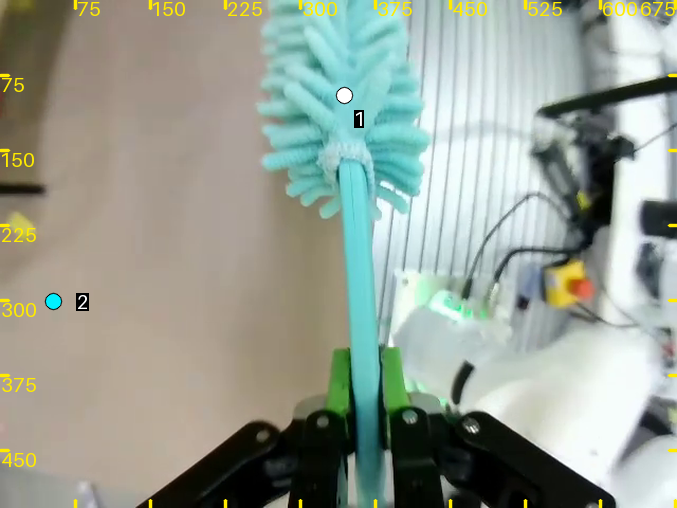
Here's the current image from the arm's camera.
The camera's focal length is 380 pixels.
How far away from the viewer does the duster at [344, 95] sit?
129 mm.
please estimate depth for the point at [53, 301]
362 mm.
